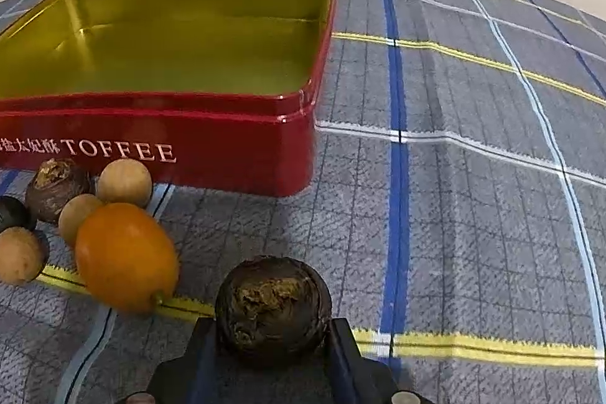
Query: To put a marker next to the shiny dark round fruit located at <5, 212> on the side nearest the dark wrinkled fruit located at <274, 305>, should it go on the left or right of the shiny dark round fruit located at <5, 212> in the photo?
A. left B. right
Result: B.
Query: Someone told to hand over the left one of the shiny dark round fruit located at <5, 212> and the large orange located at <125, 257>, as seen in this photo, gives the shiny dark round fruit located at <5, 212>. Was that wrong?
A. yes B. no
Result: B.
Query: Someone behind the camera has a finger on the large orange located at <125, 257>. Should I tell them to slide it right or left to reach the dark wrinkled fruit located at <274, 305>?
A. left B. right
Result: B.
